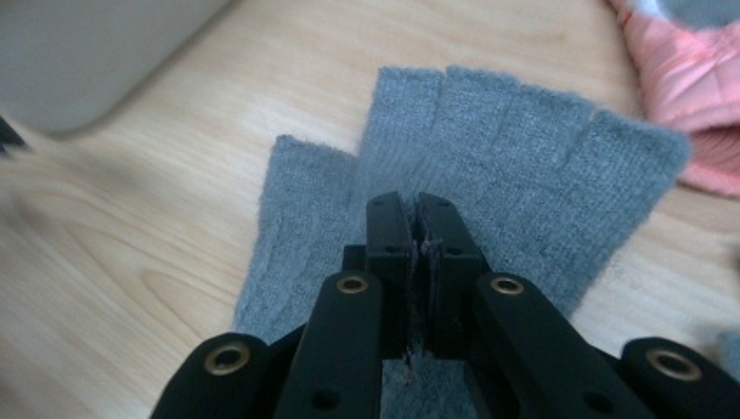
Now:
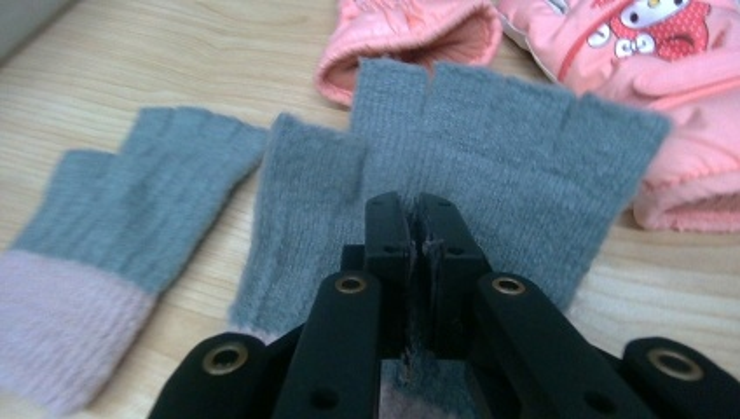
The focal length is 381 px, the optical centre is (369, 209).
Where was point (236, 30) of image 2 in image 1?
[473, 41]
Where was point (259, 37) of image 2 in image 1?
[506, 55]
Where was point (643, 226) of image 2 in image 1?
out of view
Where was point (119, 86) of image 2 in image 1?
[334, 94]
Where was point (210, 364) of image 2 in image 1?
on the gripper
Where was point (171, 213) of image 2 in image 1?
hidden
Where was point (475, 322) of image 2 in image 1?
on the gripper
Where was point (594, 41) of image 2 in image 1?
out of view
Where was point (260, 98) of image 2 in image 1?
hidden
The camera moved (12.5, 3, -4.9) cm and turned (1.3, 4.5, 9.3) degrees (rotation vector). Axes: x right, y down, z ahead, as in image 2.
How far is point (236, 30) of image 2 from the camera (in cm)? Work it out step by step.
Same point in image 1: (473, 41)
Lens distortion: small
Without the rotation = (473, 41) rotated by (-1.3, -4.5, -9.3) degrees = (414, 42)
Parallax in x = 414 - 236 = 178 px
Pixels from centre = 414 - 369 = 45 px
Depth = (focal length * move right - pixels from centre * move ahead) / parallax = (381 * 12.5 - 45 * (-4.9)) / 178 = (4762.5 - (-220.5)) / 178 = 4983 / 178 = 28.0 cm
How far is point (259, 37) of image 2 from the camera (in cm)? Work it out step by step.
Same point in image 1: (506, 55)
Lens distortion: small
Without the rotation = (506, 55) rotated by (-1.3, -4.5, -9.3) degrees = (447, 51)
Parallax in x = 447 - 259 = 188 px
Pixels from centre = 447 - 369 = 78 px
Depth = (focal length * move right - pixels from centre * move ahead) / parallax = (381 * 12.5 - 78 * (-4.9)) / 188 = (4762.5 - (-382.2)) / 188 = 5144.7 / 188 = 27.4 cm
